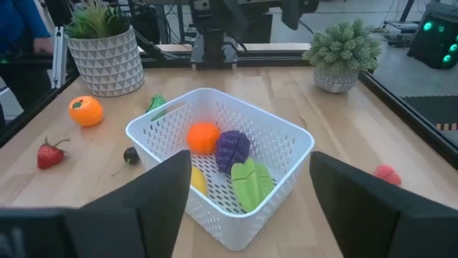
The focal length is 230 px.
To reach the red strawberry @ x=50, y=155 starting at the plant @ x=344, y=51, which would be the wrong way to move in the image, right or left? Answer in JSON.

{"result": "right"}

Which direction, right or left as seen by the camera, moves the plant horizontally farther from the red strawberry @ x=50, y=155? Answer in JSON.

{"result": "right"}

